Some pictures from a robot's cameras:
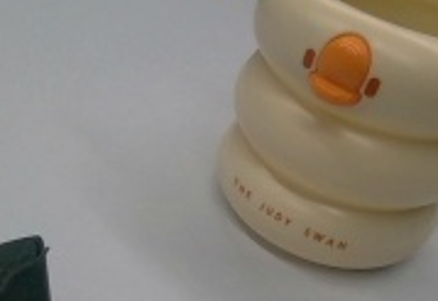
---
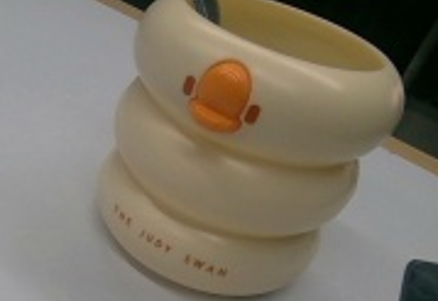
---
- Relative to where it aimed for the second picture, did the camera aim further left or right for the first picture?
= left
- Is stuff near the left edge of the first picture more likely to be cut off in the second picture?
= yes
